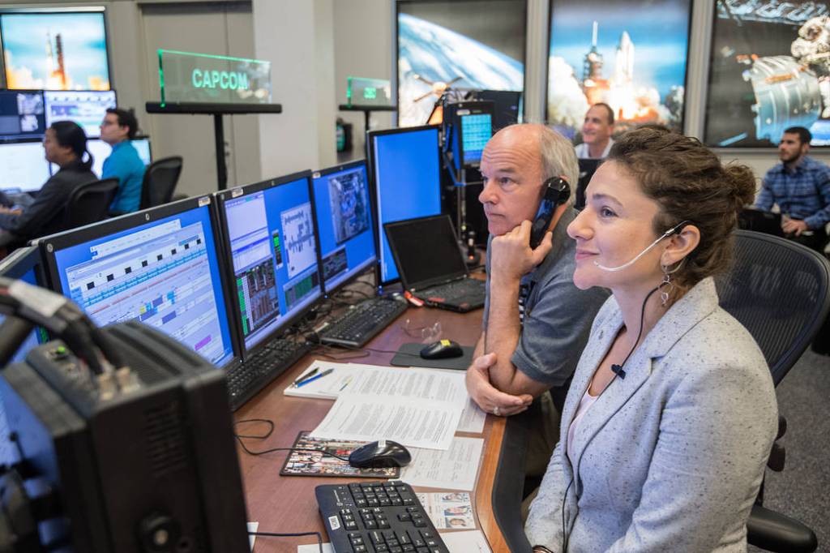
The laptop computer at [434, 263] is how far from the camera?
2.86 m.
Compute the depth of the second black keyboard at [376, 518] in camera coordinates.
1.57 m.
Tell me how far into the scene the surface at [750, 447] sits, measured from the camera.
1.56 m.
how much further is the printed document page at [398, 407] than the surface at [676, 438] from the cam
0.38 m.
